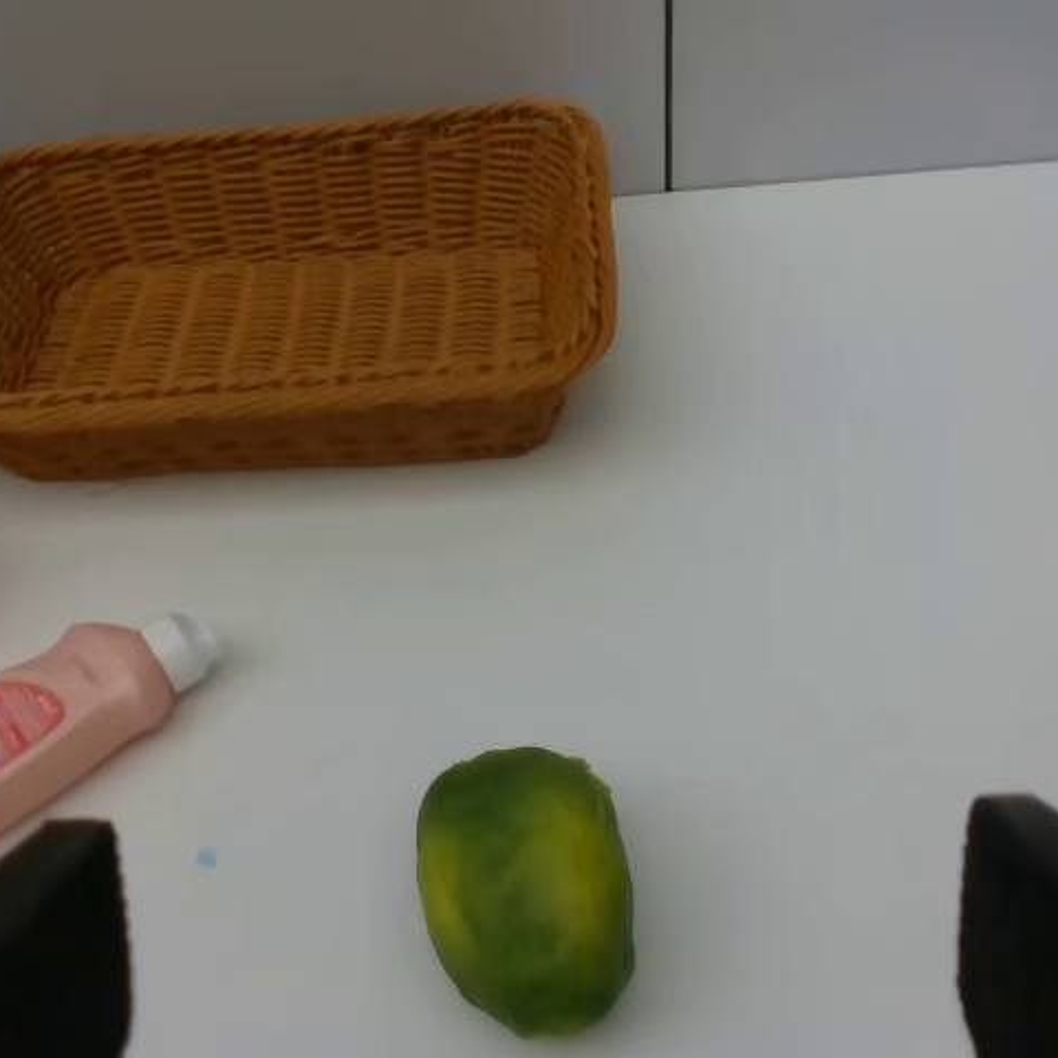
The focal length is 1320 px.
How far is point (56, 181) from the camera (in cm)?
64.3
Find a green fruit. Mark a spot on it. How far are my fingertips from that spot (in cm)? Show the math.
Where the fingertips would meet: at (547, 879), depth ≈ 12.0 cm
Green fruit: at (525, 889), depth ≈ 35.6 cm
Ahead = object depth − fingertip depth = 35.6 − 12.0 = 23.6 cm
Right of the fingertips ≈ 0.3 cm
Down from the fingertips ≈ 6.3 cm
Total distance = √(ahead² + right² + down²) = √(23.6² + 0.3² + 6.3²) = 24.4 cm
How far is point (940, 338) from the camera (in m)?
0.585
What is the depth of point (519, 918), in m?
0.353
